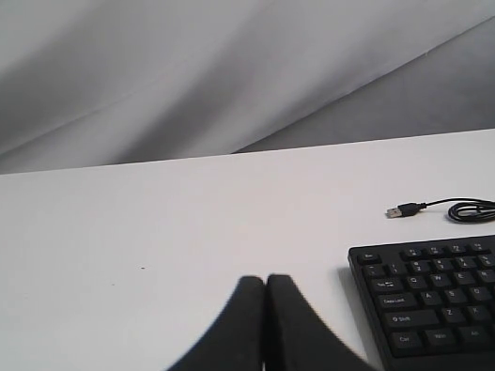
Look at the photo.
> how much distance between gripper fingers and the keyboard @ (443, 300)
[millimeters]
It measures 286 millimeters.
